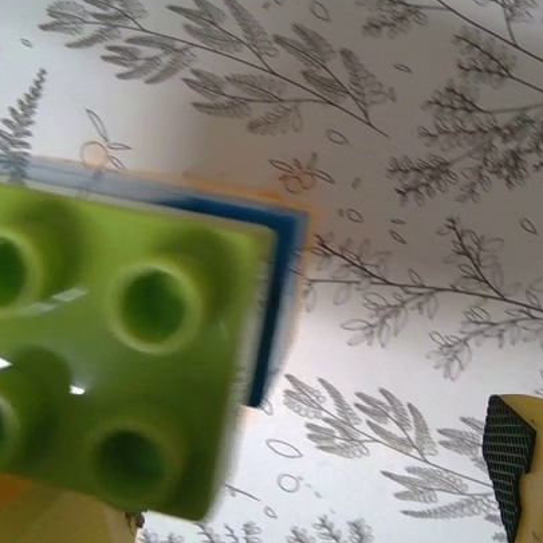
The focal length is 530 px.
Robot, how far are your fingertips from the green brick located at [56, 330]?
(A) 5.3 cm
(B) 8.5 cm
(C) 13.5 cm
(A) 5.3 cm
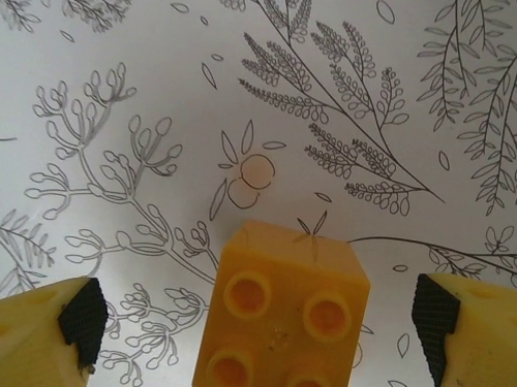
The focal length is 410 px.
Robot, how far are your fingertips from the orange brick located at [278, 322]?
0.9 cm.
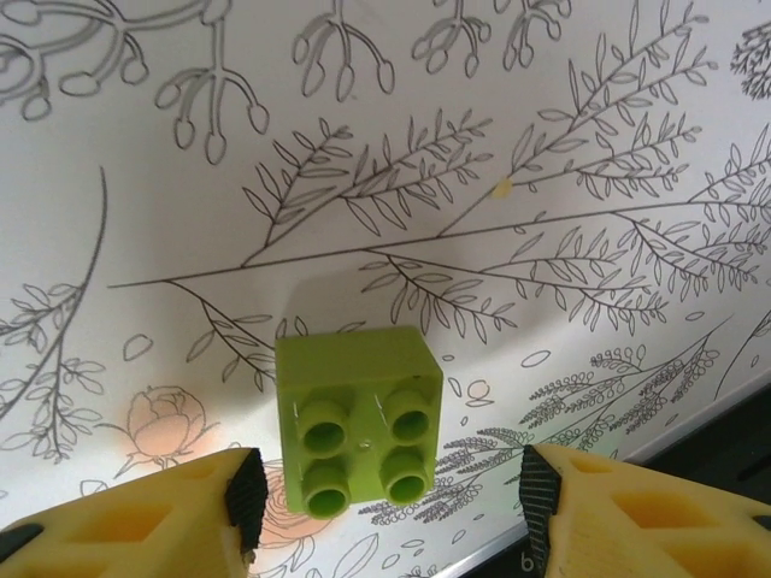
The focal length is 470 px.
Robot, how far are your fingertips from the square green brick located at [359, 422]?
1.3 cm.
